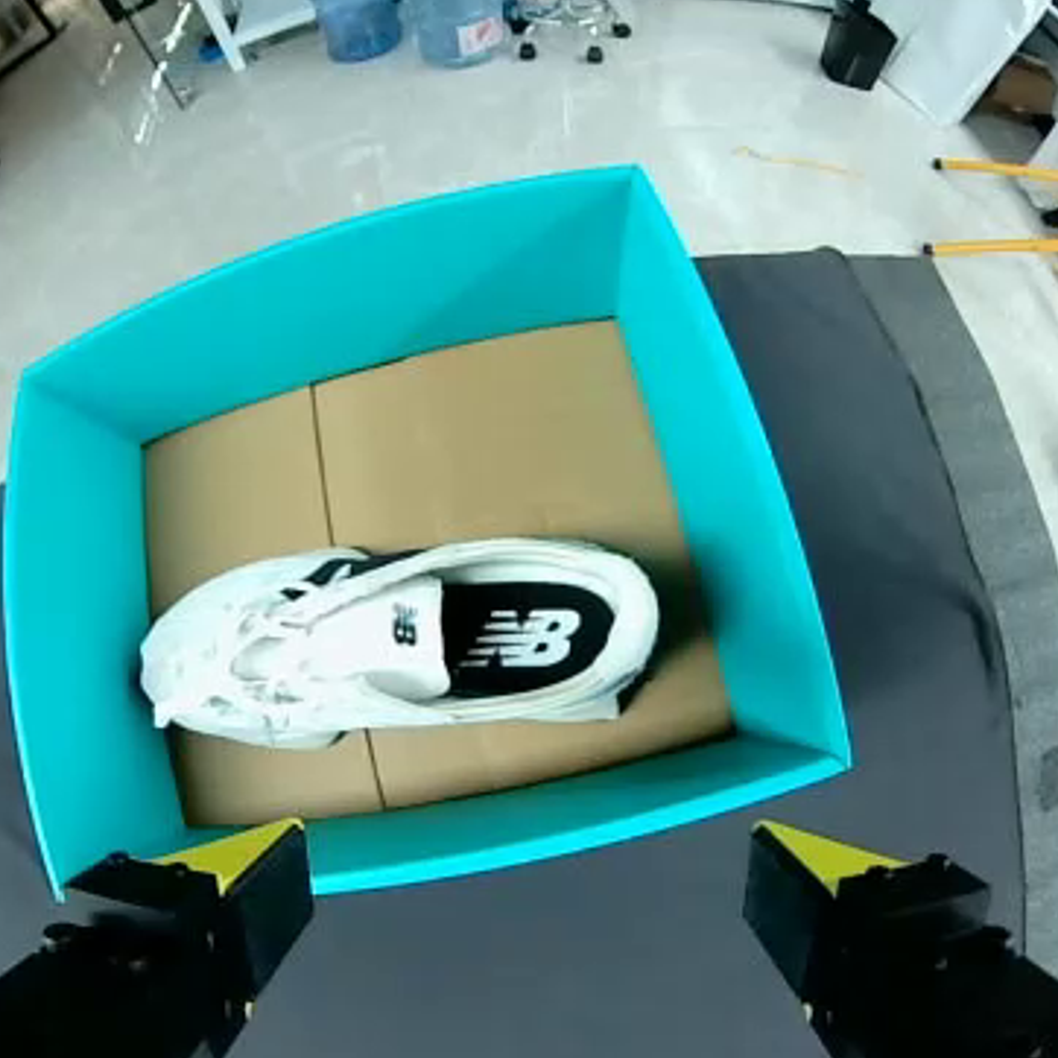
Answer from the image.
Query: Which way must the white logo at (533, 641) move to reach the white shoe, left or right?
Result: left
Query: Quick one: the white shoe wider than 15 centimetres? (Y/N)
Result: N
